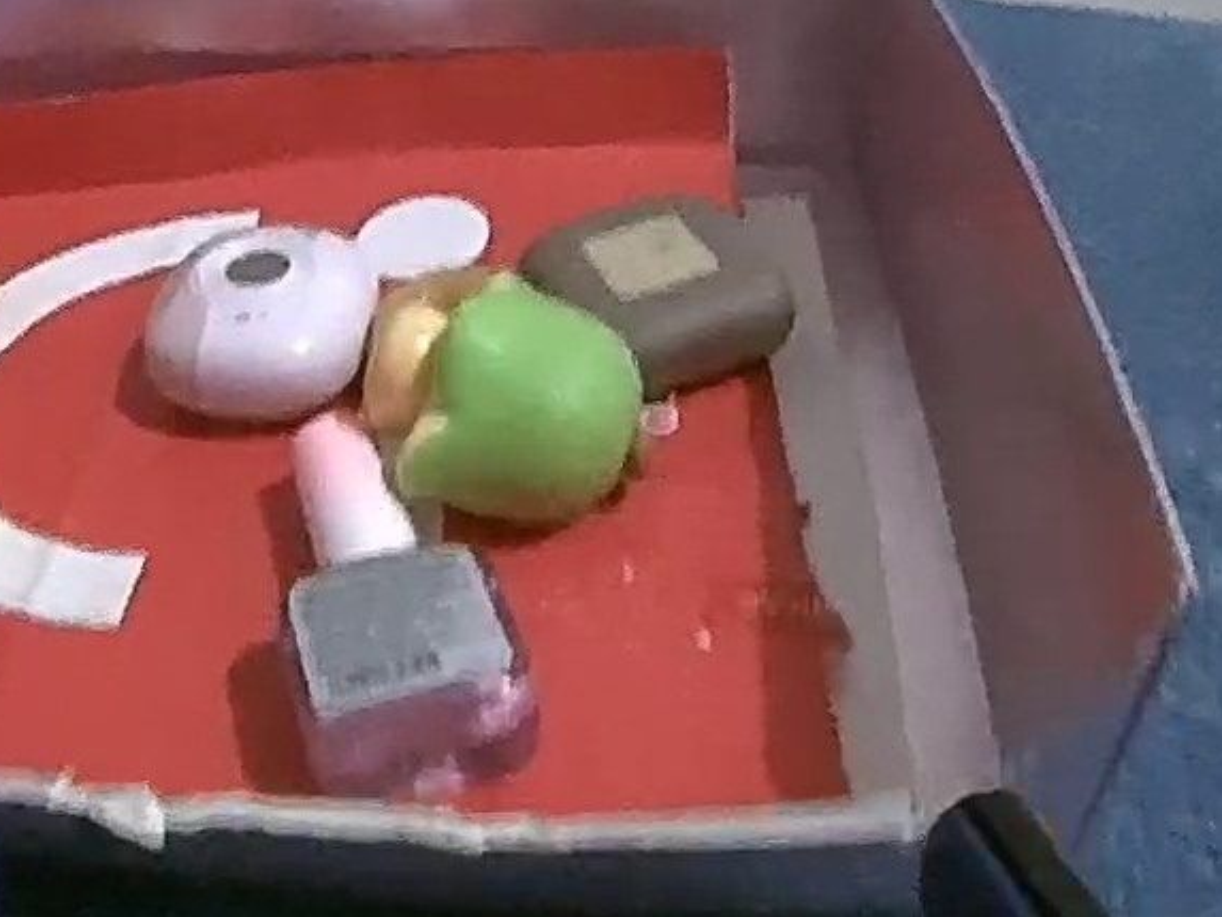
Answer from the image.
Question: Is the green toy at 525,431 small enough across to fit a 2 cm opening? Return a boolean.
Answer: False

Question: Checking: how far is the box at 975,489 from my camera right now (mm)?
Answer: 214 mm.

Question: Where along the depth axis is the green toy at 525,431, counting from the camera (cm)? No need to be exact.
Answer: 21 cm.

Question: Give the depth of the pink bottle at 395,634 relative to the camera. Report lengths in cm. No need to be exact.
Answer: 19 cm.

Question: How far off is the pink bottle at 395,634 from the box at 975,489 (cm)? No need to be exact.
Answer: 10 cm.

